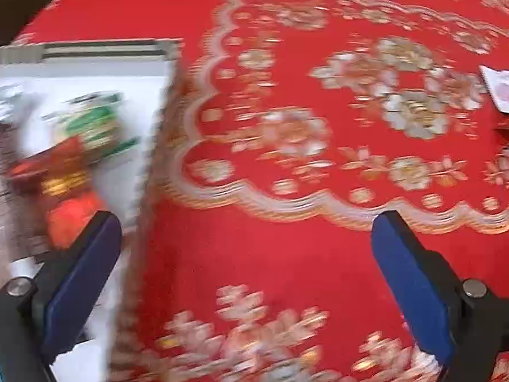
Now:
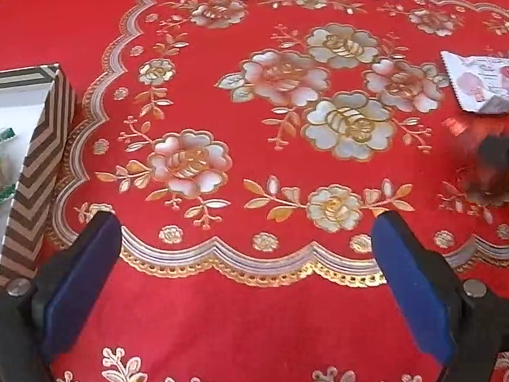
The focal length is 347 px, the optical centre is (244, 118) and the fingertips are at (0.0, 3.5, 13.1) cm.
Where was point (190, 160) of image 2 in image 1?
[294, 129]
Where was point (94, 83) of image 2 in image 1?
[196, 63]
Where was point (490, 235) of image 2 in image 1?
out of view
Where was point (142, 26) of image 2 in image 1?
[234, 21]
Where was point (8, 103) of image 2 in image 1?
[112, 71]
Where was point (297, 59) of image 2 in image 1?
[371, 61]
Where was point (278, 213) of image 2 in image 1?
[369, 174]
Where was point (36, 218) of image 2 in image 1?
[155, 169]
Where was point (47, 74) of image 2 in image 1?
[164, 47]
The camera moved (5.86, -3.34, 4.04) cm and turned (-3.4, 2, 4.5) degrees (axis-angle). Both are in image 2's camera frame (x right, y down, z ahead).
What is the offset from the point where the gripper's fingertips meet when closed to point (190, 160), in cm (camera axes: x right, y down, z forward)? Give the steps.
In image 1: (294, 129)
Lens distortion: small
Corrected for the turn = (294, 129) rotated by (3.4, -2, -4.5) degrees = (282, 105)
Disparity in x = 282 − 190 = 92 px
Pixels from centre = 282 − 244 = 38 px
Depth = (focal length × move right − pixels from centre × move ahead) / disparity = (347 × 5.86 − 38 × 4.04) / 92 = (2033.42 − 153.52) / 92 = 1879.9 / 92 = 20.4 cm
Right of the camera = (x − centre x) × depth / focal length = (190 − 244) × 20.4 / 347 = -3.2 cm
Down from the camera = (y − centre y) × depth / focal length = (160 − 118) × 20.4 / 347 = 2.5 cm
From the fingertips = (right, down, depth) − fingertips = (-3.2, 2.5, 20.4) − (0.0, 3.5, 13.1) = (-3.2, -1.0, 7.3) cm
Between the fingers? no
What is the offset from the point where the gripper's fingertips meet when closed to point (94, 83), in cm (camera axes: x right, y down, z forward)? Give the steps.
In image 1: (196, 63)
Lens distortion: too large to triangulate
Estimated depth ≈ 24.2 cm
Right of the camera ≈ -11.3 cm
Down from the camera ≈ -2.7 cm
From the fingertips = (right, down, depth) − fingertips = (-11.3, -2.7, 24.2) − (0.0, 3.5, 13.1) = (-11.3, -6.2, 11.1) cm
Between the fingers? no
